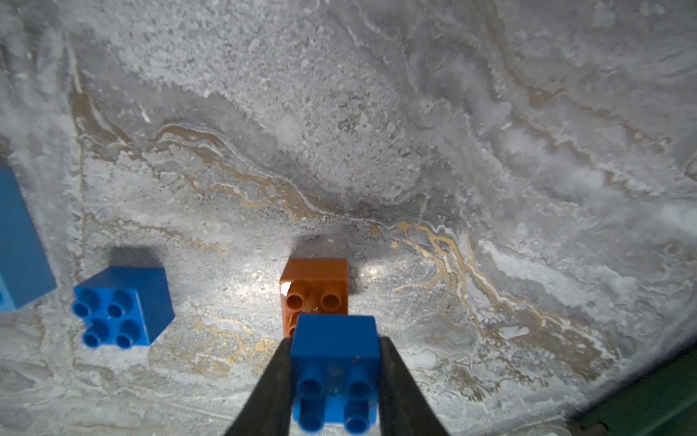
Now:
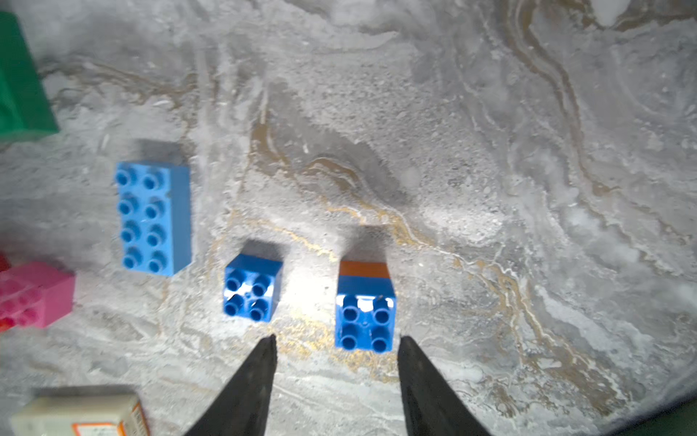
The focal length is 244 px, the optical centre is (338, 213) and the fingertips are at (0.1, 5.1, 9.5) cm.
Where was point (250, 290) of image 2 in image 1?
[107, 313]
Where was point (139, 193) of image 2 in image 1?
out of view
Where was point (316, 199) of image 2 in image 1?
[179, 181]
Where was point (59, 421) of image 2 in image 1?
out of view
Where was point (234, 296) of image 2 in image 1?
[95, 322]
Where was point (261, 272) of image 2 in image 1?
[119, 287]
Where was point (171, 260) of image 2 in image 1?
[7, 292]
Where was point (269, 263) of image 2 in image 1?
[137, 273]
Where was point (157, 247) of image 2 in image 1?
out of view
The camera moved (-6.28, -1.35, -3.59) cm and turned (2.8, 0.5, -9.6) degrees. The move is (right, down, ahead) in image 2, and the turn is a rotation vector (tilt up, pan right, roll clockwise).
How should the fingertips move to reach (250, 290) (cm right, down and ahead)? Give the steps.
Same point in image 1: (107, 313)
Lens distortion: small
With the camera's turn undone = (107, 313) rotated by (-2.8, -0.5, 9.6) degrees = (84, 287)
Parallax in x = 84 - 250 = -166 px
Pixels from centre = 84 - 338 = -254 px
Depth = (focal length * move right - pixels from centre * move ahead) / parallax = (244 * (-6.28) - (-254) * (-3.59)) / (-166) = (-1532.32 - 911.86) / (-166) = -2444.18 / (-166) = 14.7 cm
Right of the camera ~ -5.3 cm
Down from the camera ~ 4.3 cm
Offset = (right, down, depth) - fingertips = (-5.3, 4.3, 14.7) - (0.1, 5.1, 9.5) = (-5.4, -0.8, 5.2) cm
Between the fingers? no
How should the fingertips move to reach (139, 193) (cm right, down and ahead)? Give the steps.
Same point in image 1: out of view, so can't triangulate
Estimated depth ~ 14.3 cm
Right of the camera = (x - centre x) * depth / focal length = (139 - 338) * 14.3 / 244 = -11.7 cm
Down from the camera = (y - centre y) * depth / focal length = (193 - 213) * 14.3 / 244 = -1.2 cm
Offset = (right, down, depth) - fingertips = (-11.7, -1.2, 14.3) - (0.1, 5.1, 9.5) = (-11.8, -6.3, 4.8) cm
Between the fingers? no
